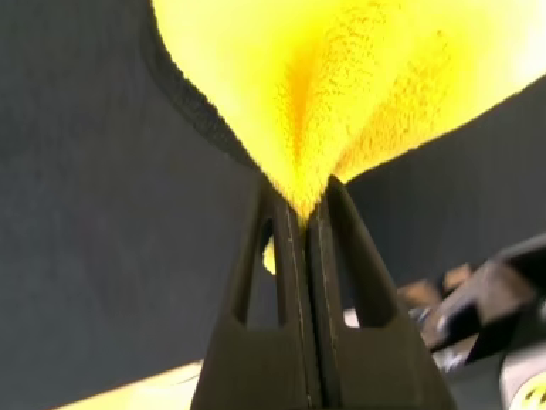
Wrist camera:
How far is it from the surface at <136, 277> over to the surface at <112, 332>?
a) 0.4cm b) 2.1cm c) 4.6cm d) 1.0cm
c)
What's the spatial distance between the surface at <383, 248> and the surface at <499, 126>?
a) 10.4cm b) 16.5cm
a)
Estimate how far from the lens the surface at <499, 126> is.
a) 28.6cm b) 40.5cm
a)
